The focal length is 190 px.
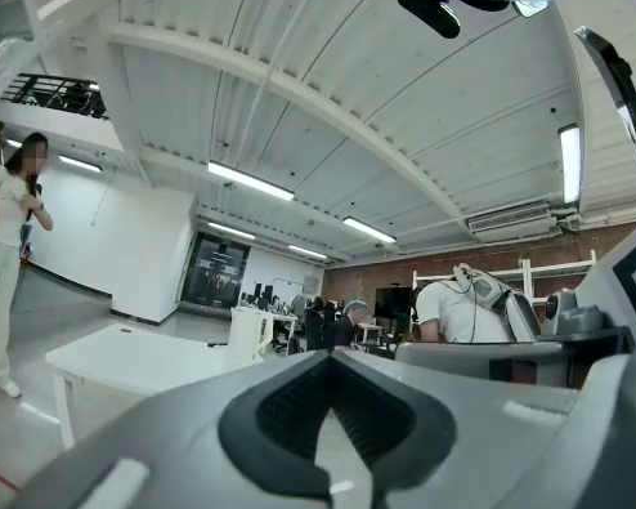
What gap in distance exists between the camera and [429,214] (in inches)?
123.46

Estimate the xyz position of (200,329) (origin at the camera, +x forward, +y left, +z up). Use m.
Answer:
(3.790, 2.593, -1.631)

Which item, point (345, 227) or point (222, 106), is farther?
point (345, 227)

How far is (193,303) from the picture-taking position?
15.481ft

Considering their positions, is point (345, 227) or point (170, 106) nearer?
point (170, 106)

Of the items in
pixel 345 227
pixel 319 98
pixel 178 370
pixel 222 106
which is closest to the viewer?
pixel 178 370

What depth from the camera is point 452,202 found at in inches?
100.65

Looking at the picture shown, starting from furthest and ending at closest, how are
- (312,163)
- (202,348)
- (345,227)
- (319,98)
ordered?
1. (345,227)
2. (312,163)
3. (319,98)
4. (202,348)

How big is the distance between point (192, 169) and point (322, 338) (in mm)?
3132

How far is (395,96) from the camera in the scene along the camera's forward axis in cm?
135.9

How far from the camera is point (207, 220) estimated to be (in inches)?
181.43

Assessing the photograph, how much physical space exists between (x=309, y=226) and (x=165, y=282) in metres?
3.39

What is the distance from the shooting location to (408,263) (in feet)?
14.41

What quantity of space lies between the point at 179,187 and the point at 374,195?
3.96 m

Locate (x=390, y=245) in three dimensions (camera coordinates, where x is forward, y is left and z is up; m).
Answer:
(4.632, -1.801, 0.225)

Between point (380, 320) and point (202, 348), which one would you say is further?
point (380, 320)

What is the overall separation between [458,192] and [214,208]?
5092mm

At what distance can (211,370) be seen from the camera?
0.68 meters

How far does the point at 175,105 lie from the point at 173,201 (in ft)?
7.92

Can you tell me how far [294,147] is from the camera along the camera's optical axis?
2.26m

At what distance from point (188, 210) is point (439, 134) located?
4531 mm

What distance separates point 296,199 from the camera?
3.53 metres

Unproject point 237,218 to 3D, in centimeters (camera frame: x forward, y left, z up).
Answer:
(484.3, 209.2, 93.5)
